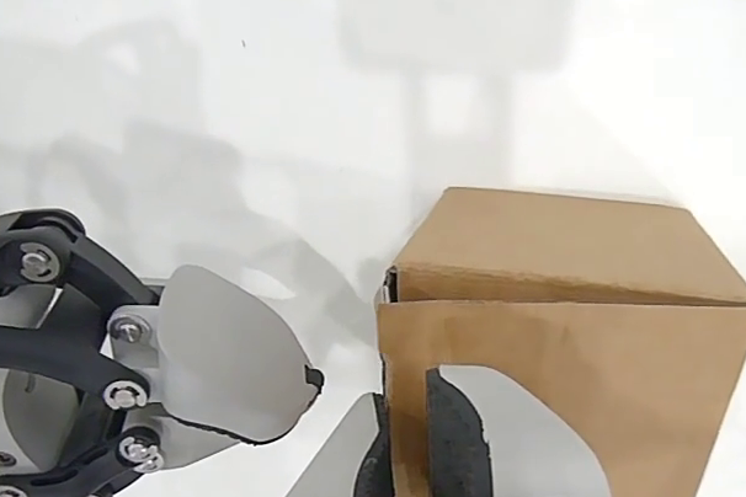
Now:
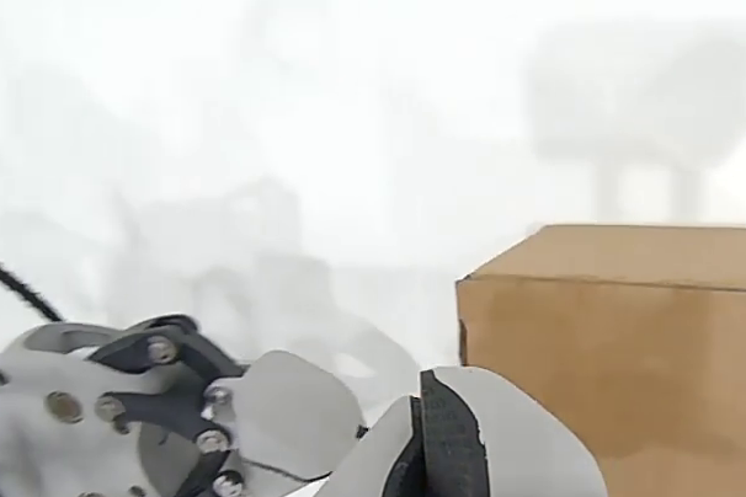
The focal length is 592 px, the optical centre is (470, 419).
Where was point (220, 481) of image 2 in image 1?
[128, 443]
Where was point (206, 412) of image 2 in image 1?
[105, 352]
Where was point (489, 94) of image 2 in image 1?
out of view
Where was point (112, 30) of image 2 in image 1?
out of view
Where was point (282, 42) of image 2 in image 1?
out of view
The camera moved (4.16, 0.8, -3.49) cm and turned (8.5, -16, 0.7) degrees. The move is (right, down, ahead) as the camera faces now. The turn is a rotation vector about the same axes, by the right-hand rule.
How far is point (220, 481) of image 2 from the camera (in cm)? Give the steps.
Match in image 1: (128, 443)
Lens distortion: small
With the camera's turn undone = (128, 443) rotated by (-8.5, 16, -0.7) degrees = (320, 528)
Disparity in x = 320 - 220 = 100 px
Pixels from centre = 320 - 470 = -150 px
Depth = (focal length * move right - pixels from centre * move ahead) / disparity = (592 * 4.16 - (-150) * (-3.49)) / 100 = (2462.72 - 523.5) / 100 = 1939.22 / 100 = 19.4 cm
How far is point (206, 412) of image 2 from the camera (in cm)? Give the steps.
Match in image 1: (105, 352)
Lens distortion: small
With the camera's turn undone = (105, 352) rotated by (-8.5, 16, -0.7) degrees = (305, 446)
Disparity in x = 305 - 206 = 99 px
Pixels from centre = 305 - 470 = -165 px
Depth = (focal length * move right - pixels from centre * move ahead) / disparity = (592 * 4.16 - (-165) * (-3.49)) / 99 = (2462.72 - 575.85) / 99 = 1886.87 / 99 = 19.1 cm
